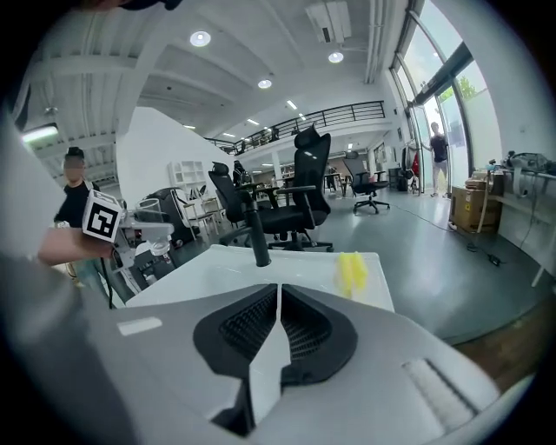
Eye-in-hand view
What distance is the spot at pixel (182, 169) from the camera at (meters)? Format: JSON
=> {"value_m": 2.85}
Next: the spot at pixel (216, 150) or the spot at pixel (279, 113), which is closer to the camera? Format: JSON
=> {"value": "spot at pixel (216, 150)"}
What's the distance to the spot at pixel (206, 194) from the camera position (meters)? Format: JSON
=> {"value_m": 3.42}
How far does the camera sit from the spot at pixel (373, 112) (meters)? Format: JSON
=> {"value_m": 3.40}
